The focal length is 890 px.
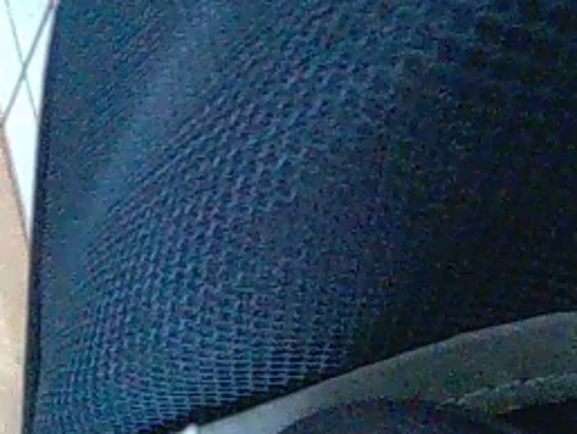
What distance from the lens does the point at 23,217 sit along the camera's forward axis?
0.747m

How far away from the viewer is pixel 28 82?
1.984ft

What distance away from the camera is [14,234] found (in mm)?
758

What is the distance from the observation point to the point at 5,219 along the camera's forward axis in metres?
0.758
